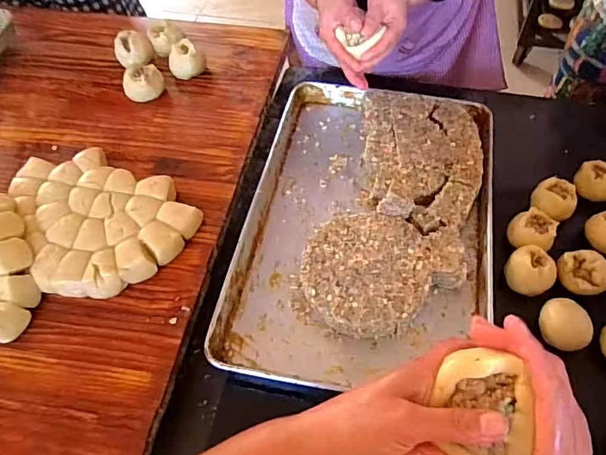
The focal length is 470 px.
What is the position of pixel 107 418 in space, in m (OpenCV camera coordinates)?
(-0.253, 0.250, 0.638)

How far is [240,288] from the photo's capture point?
76.1 cm

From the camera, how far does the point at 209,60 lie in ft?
3.36

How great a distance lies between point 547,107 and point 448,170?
22.74 inches

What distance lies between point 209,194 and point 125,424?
1.233 feet

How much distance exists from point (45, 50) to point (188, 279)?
707 mm

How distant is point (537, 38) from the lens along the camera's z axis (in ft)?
6.32

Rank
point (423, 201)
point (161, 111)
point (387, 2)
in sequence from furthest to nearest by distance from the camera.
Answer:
point (161, 111) → point (423, 201) → point (387, 2)

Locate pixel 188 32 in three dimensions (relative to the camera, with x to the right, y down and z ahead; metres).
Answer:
(-0.253, -0.438, 1.066)

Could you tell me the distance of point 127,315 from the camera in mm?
726

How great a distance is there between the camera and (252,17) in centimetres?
231.6

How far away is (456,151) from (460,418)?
24.92 inches

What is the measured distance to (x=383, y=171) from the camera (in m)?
0.81

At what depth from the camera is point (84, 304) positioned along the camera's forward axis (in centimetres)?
74.2

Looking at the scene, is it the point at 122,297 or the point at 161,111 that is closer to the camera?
the point at 122,297

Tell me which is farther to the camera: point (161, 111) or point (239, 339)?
point (161, 111)

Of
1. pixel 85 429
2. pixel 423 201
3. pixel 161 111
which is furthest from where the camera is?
pixel 161 111

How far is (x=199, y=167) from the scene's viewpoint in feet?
2.81

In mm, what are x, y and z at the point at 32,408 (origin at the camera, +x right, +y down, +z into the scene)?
(-361, 243, 662)

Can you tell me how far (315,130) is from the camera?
943 mm

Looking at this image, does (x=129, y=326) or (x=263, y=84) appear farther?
(x=263, y=84)

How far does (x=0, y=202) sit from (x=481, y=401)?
78.6cm

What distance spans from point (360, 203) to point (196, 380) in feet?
1.31
